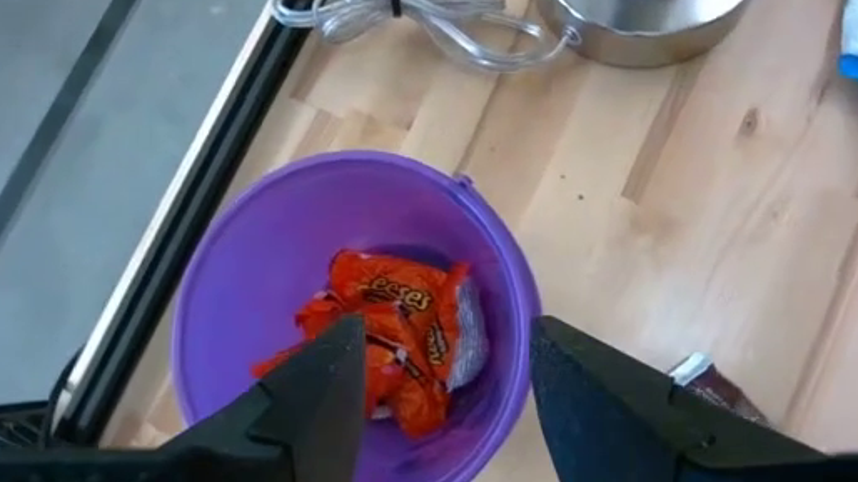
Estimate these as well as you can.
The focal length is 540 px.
[request] So that the arms' paths don't cross, which object should the left-hand arm in the image handle, the orange-wrapped candy near (396, 329) or the purple cup?
[reply] the purple cup
[request] If I poke the purple cup on its left side, will it slide toward the centre of the photo?
[reply] yes
